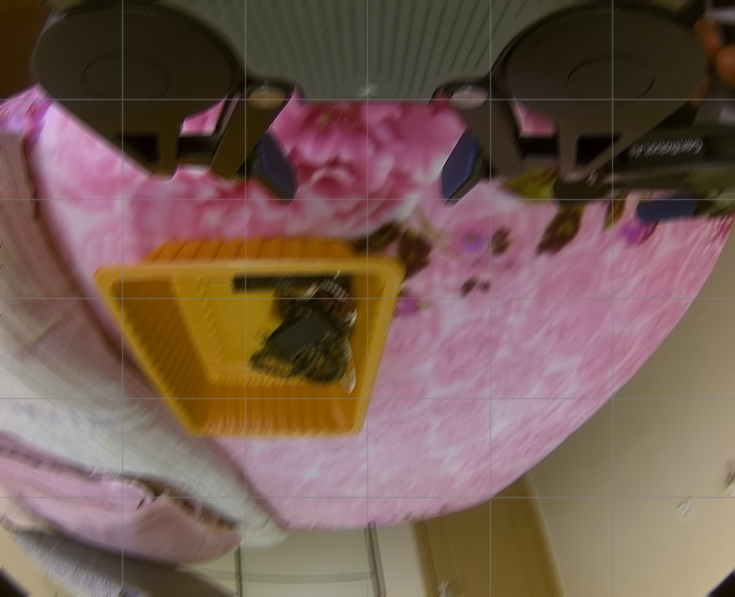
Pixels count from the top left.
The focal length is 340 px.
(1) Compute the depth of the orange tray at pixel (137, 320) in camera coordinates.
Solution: About 0.222 m
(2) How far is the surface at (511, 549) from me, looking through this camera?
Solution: About 1.662 m
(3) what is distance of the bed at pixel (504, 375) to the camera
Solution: About 0.453 m
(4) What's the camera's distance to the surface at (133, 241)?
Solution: About 0.241 m
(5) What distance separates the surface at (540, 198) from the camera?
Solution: About 0.249 m
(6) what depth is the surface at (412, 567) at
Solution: About 1.615 m
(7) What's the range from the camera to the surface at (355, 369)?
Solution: About 0.311 m
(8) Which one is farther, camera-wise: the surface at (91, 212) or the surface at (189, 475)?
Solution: The surface at (189, 475)
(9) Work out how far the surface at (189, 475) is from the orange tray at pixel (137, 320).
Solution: About 0.349 m
